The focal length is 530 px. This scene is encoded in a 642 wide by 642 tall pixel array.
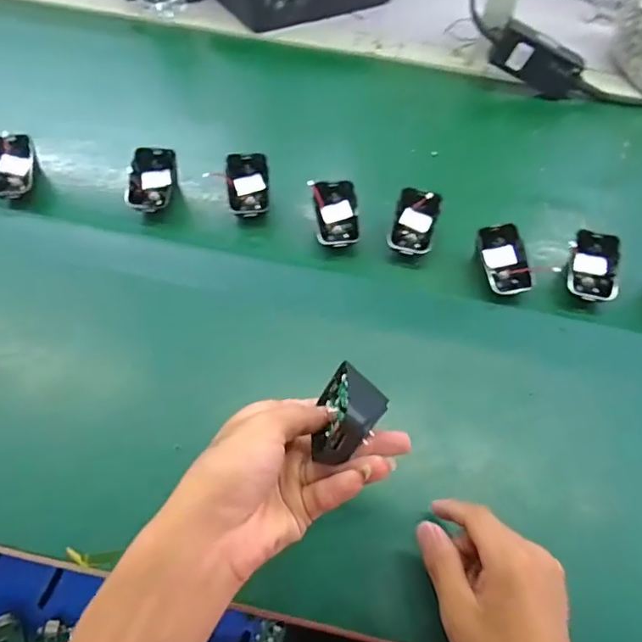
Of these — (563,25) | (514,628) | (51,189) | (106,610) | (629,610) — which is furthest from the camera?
(563,25)

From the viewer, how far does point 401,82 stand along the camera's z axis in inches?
30.84

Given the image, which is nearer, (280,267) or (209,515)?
(209,515)

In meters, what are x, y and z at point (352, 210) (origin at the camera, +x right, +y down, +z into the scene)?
(0.032, -0.111, 0.541)

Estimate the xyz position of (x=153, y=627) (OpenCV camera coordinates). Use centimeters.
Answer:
(-7.8, 14.3, 24.4)

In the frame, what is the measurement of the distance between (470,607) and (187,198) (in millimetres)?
488

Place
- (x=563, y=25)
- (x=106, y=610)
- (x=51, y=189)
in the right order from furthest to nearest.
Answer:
(x=563, y=25) → (x=51, y=189) → (x=106, y=610)

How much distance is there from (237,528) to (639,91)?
775 millimetres

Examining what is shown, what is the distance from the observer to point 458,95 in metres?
0.740

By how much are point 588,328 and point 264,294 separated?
32.0 cm

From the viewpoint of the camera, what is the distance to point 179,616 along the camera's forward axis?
250 millimetres

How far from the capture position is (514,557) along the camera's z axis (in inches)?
11.95

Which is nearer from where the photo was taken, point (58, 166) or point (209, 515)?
point (209, 515)

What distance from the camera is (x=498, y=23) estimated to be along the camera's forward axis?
2.238 ft

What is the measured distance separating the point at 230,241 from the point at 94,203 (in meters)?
0.160

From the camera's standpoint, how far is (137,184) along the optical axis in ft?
1.854

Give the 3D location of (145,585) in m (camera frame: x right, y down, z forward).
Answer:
(-0.081, 0.123, 0.243)

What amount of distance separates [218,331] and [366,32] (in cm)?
51.6

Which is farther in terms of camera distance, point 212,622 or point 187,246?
point 187,246

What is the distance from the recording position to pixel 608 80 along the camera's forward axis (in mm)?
730

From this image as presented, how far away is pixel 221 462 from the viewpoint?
0.259 metres

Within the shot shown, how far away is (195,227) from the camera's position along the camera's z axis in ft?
1.904

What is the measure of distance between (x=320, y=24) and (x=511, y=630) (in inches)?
32.03
